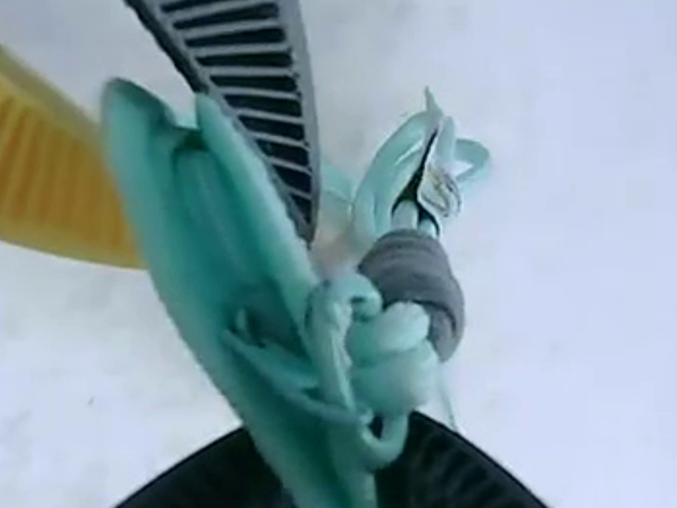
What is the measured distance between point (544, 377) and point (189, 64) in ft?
0.910

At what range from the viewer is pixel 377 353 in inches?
4.62

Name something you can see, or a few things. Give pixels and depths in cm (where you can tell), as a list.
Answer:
- teal zip pouch (212, 253): 11.6 cm
- grey bead (414, 280)

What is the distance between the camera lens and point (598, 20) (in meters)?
0.346

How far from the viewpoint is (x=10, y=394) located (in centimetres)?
26.6

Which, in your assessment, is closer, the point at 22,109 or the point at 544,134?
the point at 22,109

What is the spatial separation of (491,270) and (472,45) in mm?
86

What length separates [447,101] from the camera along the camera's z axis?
319 millimetres

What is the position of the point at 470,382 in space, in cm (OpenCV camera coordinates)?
(5.4, 5.2, 35.1)

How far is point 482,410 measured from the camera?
357 millimetres

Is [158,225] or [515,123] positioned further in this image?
[515,123]

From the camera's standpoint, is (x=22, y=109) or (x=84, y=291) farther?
(x=84, y=291)

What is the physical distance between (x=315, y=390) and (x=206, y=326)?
1.7cm

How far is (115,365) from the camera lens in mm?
279

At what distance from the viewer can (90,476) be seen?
0.931 feet

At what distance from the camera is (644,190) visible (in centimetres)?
37.6

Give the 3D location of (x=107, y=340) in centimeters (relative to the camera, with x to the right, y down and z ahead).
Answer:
(-7.3, 2.7, 27.7)
